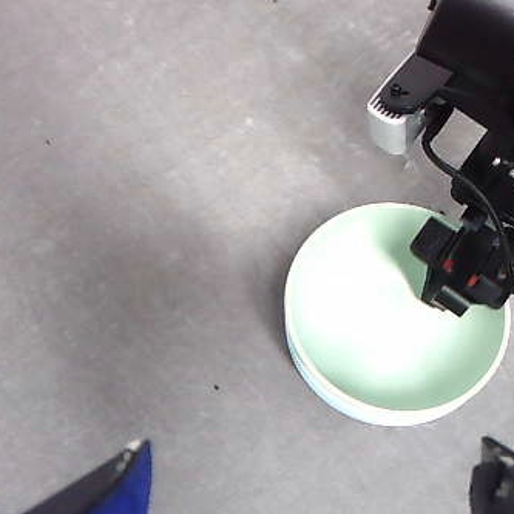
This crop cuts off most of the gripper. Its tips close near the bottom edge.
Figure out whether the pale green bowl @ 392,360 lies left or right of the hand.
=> right
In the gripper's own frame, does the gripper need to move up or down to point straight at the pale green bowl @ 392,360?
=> down
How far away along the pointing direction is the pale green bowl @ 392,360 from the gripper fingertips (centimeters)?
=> 31.4
